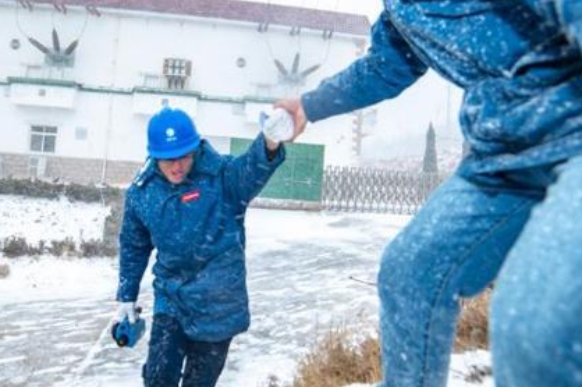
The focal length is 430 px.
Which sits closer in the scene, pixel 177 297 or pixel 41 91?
pixel 177 297

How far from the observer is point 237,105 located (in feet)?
75.8

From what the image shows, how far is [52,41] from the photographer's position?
24288 millimetres

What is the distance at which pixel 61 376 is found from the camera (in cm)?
456

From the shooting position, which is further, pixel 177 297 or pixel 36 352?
pixel 36 352

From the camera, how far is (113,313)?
22.5ft

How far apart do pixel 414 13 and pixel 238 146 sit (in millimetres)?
21465

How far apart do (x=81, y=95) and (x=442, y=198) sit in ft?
82.2

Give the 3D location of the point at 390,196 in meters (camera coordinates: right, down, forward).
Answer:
(4.66, 0.11, 21.48)

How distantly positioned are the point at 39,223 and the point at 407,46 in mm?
12553

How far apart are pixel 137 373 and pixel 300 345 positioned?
1.95 m

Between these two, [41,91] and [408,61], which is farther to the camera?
[41,91]

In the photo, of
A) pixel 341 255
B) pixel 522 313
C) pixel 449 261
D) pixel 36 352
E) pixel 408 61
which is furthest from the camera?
pixel 341 255

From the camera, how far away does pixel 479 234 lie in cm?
136

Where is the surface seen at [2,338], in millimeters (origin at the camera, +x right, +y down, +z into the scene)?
(-3936, 1967, 5640)

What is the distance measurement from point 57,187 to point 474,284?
15.5 m

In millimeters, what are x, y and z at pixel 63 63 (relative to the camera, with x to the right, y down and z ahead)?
(-13674, -7794, 24259)

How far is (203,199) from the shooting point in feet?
9.29

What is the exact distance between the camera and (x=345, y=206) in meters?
20.4

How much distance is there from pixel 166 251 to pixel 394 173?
19735 mm

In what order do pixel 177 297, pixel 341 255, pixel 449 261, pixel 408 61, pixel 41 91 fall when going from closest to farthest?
1. pixel 449 261
2. pixel 408 61
3. pixel 177 297
4. pixel 341 255
5. pixel 41 91

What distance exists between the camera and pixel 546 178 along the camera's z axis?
1091mm

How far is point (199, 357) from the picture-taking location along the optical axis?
2.90 m
